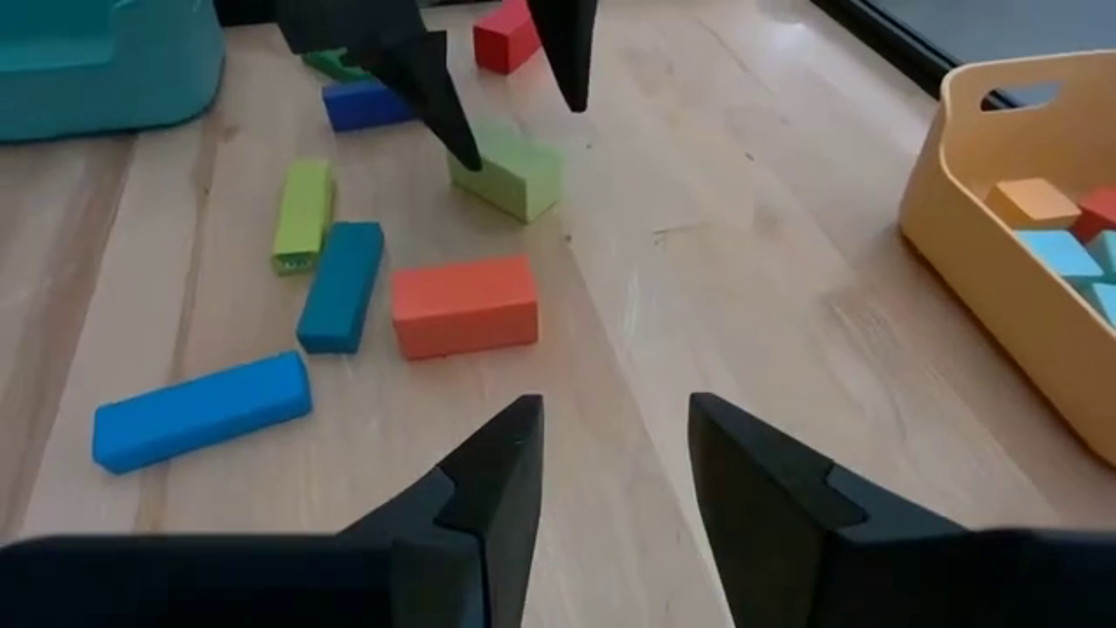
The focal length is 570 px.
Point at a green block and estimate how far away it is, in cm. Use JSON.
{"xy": [517, 182], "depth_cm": 29.5}
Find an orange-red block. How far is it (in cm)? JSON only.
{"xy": [462, 304], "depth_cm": 23.7}
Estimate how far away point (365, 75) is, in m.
0.377
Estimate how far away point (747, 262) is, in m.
0.299
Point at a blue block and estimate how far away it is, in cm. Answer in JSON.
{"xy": [218, 407], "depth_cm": 22.1}
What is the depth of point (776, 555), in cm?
6.9
